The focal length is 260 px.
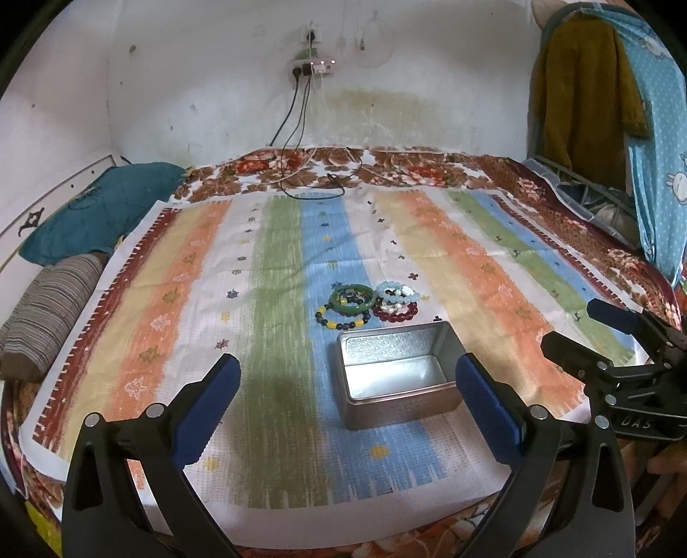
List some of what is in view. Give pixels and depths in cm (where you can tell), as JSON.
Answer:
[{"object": "teal pillow", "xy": [99, 210]}, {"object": "green bangle", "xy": [353, 297]}, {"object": "striped cloth", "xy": [172, 301], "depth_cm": 40.7}, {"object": "light blue bead bracelet", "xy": [397, 292]}, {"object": "striped bolster", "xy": [47, 313]}, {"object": "black-and-yellow bead bracelet", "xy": [339, 320]}]

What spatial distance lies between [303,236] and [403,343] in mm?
368

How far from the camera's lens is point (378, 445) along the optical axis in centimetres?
24.2

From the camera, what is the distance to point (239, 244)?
561 millimetres

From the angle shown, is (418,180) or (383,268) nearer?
(383,268)

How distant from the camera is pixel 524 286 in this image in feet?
1.570

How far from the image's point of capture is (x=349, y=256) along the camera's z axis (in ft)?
1.733

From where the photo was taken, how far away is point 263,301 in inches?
16.66

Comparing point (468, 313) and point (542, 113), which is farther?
point (542, 113)

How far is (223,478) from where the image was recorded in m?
0.196

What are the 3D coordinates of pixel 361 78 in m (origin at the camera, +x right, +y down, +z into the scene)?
(0.053, -0.826, 0.832)

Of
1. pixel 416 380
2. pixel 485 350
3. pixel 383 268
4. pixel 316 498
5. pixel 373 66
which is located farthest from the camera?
pixel 373 66

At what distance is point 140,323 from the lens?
357 mm

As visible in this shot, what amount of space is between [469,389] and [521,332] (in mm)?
376

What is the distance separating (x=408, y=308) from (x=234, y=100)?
40.49 inches

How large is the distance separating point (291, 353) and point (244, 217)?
0.467 meters

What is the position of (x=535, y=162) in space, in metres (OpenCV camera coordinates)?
(0.996, -0.646, 1.035)

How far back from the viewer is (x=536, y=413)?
6.1cm
